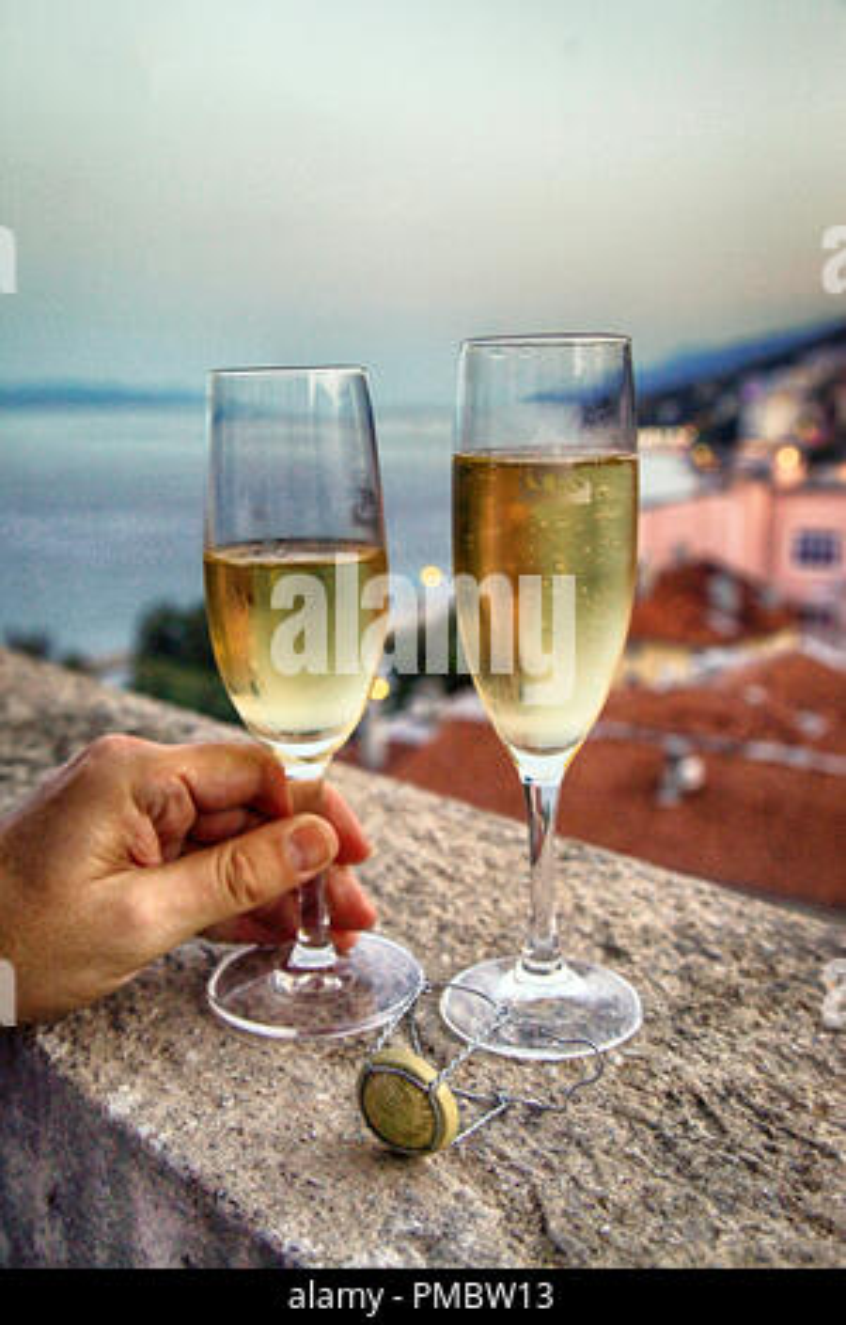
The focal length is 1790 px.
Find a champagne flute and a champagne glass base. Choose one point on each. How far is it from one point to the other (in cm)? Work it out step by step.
Champagne flute: pixel (542, 635), depth: about 48.4 cm
Champagne glass base: pixel (314, 993), depth: about 53.3 cm
Offset across the image: about 12.4 cm
Depth offset = 53.3 - 48.4 = 4.9 cm
Total distance = sqrt(offset across the image^2 + depth offset^2) = sqrt(12.4^2 + 4.9^2) = 13.3 cm
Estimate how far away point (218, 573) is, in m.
0.492
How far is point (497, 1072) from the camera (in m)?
0.492
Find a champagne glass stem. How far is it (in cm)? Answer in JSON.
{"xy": [311, 897], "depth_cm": 54.0}
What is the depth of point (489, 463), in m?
0.481
